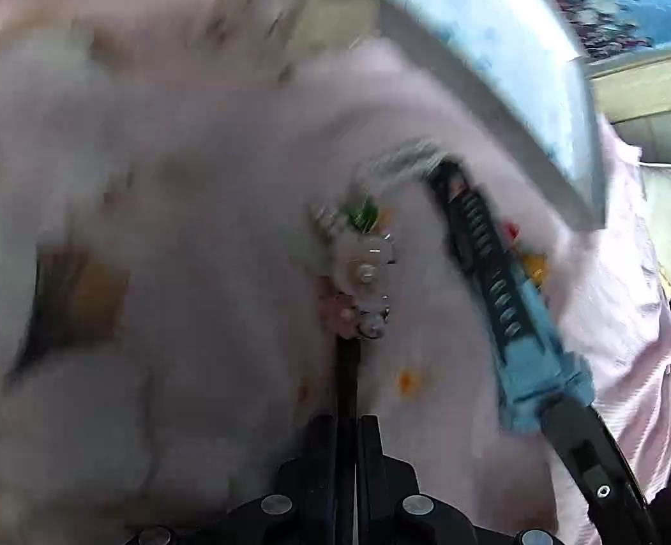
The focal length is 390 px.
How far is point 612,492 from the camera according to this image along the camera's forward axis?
4.40 inches

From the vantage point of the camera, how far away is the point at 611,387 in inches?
13.38

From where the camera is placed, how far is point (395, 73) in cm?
19.0

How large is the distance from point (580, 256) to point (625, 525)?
0.275 m

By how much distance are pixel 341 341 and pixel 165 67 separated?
4.50 inches

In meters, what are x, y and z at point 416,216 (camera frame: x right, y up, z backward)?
(0.037, 0.027, -0.178)

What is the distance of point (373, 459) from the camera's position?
9.6cm

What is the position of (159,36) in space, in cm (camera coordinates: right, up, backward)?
(-6.2, 8.7, -11.1)

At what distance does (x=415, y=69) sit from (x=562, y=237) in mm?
208

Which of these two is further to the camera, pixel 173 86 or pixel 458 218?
pixel 458 218

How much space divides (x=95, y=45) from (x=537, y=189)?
0.949 ft

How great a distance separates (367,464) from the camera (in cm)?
9.4

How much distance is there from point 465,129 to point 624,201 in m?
0.320

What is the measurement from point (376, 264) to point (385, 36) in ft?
0.408

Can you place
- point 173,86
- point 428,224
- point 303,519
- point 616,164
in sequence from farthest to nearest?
1. point 616,164
2. point 428,224
3. point 173,86
4. point 303,519

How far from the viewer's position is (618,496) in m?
0.109

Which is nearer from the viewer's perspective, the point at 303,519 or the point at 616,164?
the point at 303,519

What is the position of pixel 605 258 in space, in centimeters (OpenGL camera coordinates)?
(30.9, 2.7, -37.4)

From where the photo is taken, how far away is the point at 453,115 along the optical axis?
21.6cm

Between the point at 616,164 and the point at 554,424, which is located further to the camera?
the point at 616,164

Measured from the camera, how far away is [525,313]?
161mm

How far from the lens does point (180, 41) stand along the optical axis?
0.385 feet

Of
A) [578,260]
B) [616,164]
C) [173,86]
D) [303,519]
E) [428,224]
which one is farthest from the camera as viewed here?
[616,164]
